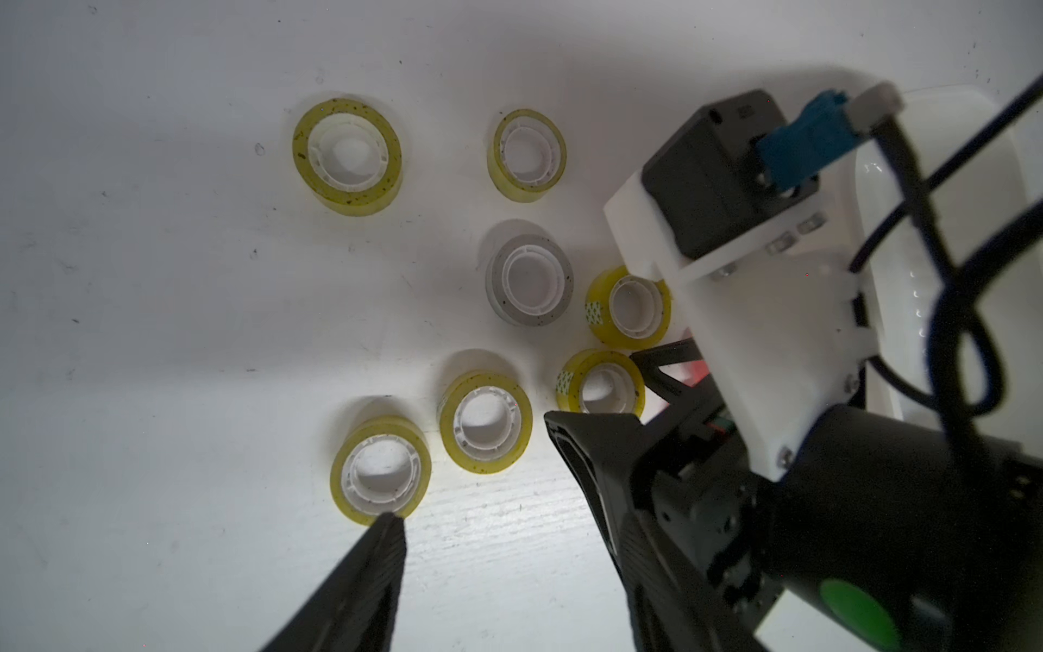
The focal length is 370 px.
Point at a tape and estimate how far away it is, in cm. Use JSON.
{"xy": [345, 141], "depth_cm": 18.8}
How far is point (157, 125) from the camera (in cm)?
16.7
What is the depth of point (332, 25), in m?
0.19
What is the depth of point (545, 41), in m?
0.22
